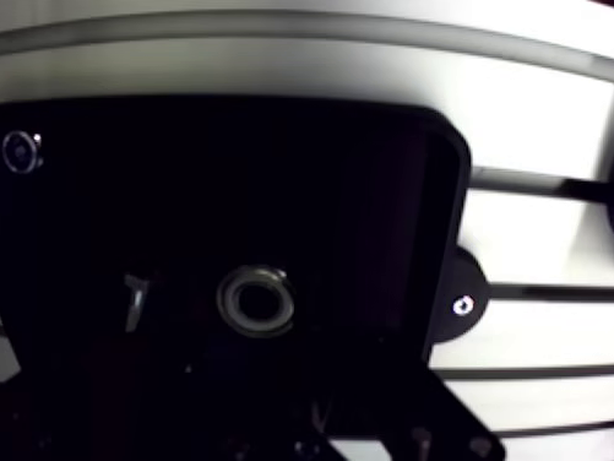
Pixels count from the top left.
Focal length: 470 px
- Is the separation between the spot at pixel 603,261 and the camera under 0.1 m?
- No
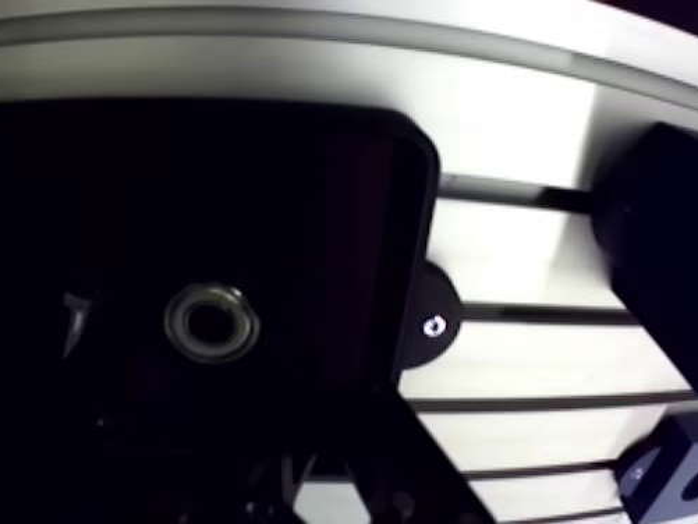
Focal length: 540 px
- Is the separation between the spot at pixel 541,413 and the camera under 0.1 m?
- No
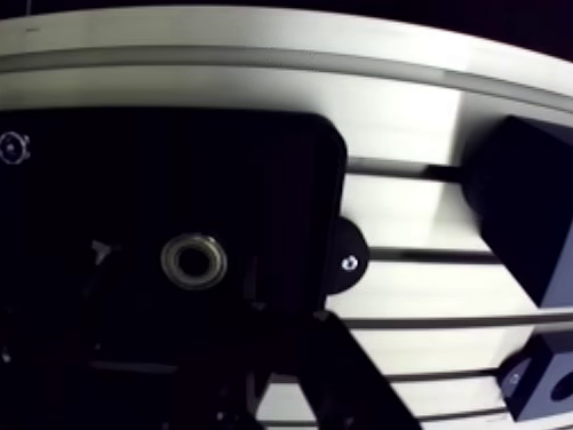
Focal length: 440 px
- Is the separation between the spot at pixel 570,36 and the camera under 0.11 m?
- No
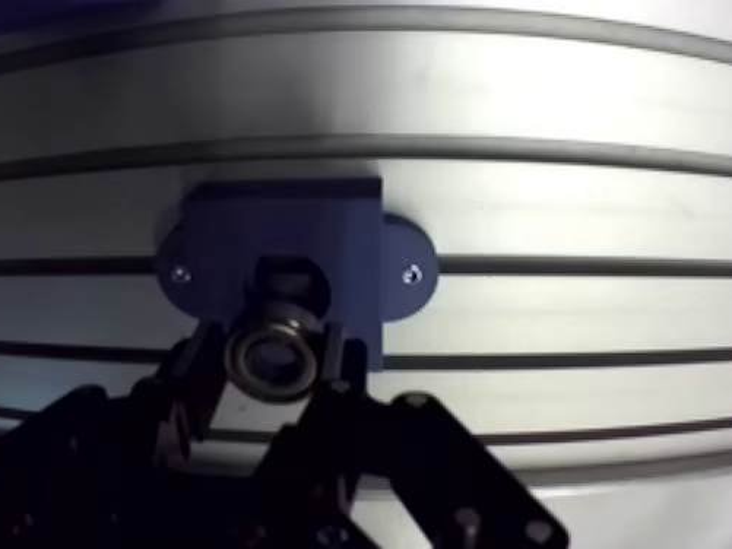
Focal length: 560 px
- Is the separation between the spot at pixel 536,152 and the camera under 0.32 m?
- Yes
